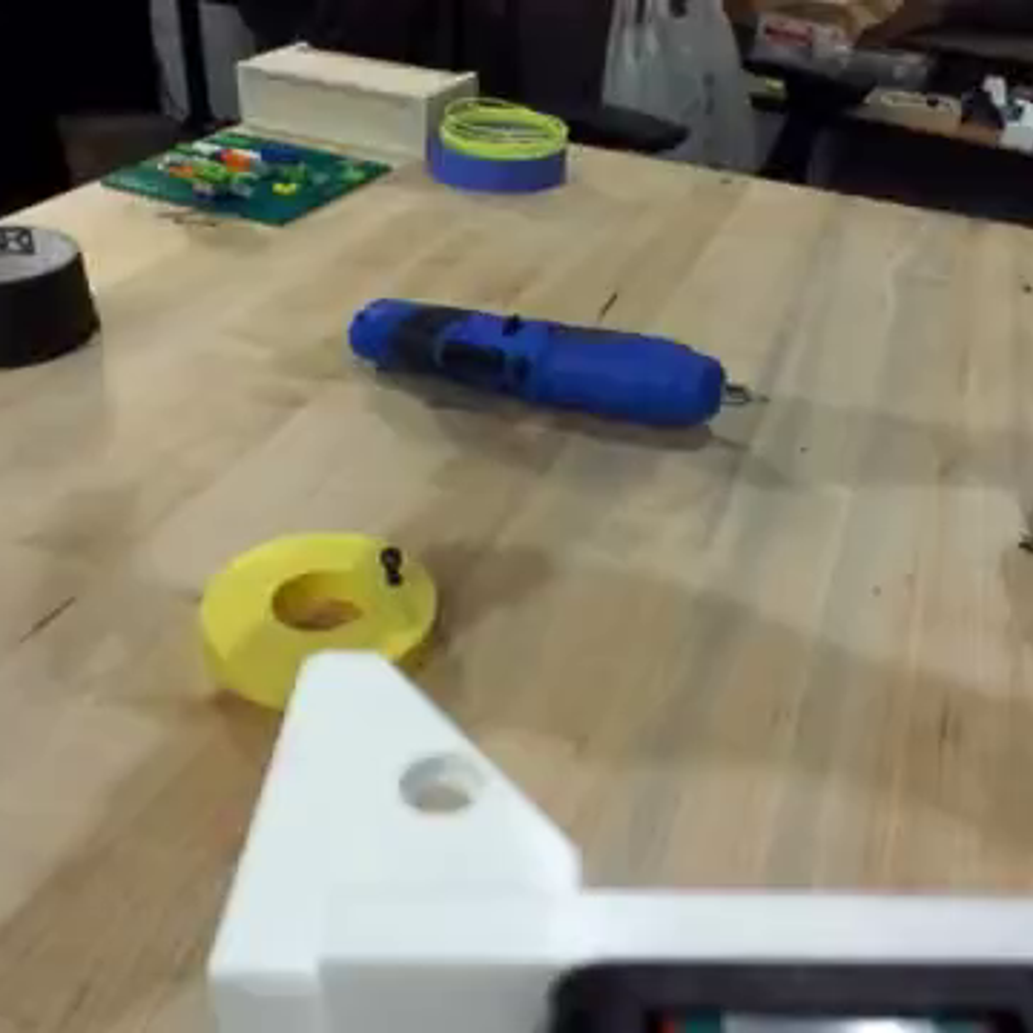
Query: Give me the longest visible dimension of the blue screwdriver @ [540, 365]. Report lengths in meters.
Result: 0.21
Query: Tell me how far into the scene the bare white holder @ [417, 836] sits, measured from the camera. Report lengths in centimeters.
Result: 12
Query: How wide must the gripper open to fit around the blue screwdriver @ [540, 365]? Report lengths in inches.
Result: 2
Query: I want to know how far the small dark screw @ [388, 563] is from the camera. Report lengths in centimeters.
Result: 41
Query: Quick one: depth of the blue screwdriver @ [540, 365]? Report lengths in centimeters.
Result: 55
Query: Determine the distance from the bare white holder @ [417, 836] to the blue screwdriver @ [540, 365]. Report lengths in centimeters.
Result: 44
